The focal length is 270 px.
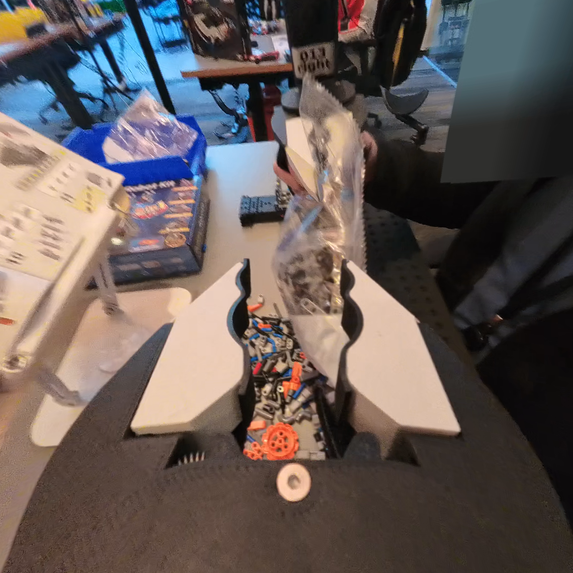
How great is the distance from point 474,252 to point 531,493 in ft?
1.256

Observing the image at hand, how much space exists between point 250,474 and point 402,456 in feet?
0.115

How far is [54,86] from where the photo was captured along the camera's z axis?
8.099 feet

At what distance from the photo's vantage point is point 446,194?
39.7 cm

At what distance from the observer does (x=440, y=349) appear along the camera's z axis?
80 millimetres

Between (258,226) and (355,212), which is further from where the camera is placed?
(258,226)

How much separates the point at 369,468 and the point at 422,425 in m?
0.019

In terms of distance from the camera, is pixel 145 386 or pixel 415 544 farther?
pixel 145 386

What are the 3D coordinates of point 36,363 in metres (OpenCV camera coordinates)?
(-0.199, 0.061, 0.224)

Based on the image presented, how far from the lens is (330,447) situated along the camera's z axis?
0.931 feet

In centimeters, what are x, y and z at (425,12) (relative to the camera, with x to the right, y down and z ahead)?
(83.7, -164.5, 164.4)

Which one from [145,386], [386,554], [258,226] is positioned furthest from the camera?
[258,226]

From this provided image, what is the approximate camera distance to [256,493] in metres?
0.047

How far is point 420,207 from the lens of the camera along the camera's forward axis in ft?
1.341

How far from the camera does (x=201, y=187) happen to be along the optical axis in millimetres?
565

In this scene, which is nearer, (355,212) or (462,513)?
(462,513)

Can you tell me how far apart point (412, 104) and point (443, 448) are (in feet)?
2.681

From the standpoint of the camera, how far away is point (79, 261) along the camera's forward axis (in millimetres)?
264

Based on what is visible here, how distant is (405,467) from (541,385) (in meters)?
0.313

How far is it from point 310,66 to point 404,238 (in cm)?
30.1

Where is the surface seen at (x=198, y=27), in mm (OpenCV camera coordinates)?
(-485, -1441, 1568)

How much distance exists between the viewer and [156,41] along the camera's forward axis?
4.632 meters

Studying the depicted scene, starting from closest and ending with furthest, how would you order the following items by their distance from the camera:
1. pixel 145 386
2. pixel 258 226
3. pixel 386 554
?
pixel 386 554
pixel 145 386
pixel 258 226
